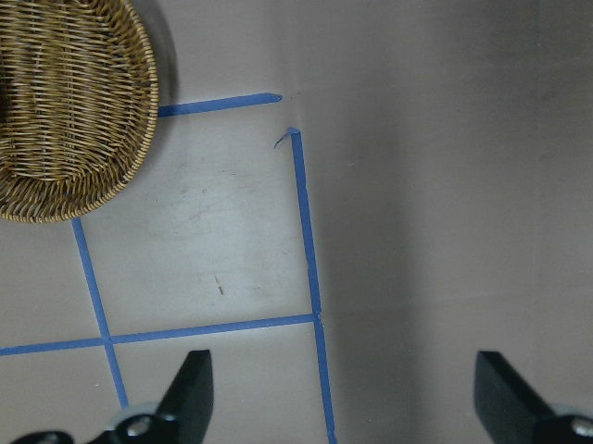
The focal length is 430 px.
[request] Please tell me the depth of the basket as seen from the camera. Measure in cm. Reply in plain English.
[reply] About 40.9 cm.
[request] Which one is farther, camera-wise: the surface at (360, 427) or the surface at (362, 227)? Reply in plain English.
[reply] My answer is the surface at (360, 427).
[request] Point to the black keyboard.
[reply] This photo doesn't show any black keyboard.
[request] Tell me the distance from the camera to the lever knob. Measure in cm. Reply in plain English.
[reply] There isn't a lever knob in this view.
